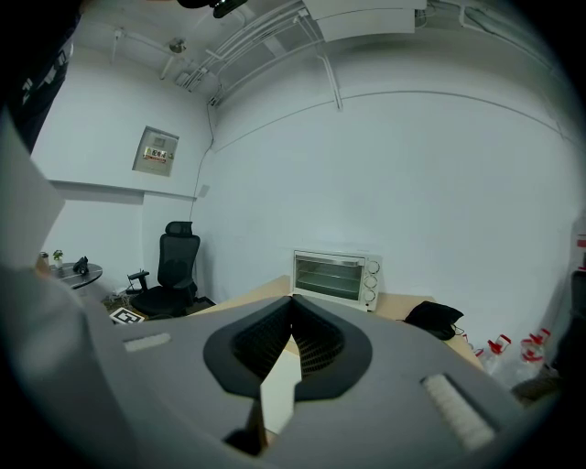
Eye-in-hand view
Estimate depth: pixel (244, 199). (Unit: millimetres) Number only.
1245

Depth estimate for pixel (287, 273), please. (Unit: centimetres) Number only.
100.2

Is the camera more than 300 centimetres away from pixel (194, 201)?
No.

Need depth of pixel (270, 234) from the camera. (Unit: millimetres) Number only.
1086

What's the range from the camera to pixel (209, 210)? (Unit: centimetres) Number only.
157.3

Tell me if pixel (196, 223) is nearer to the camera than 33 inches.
No.

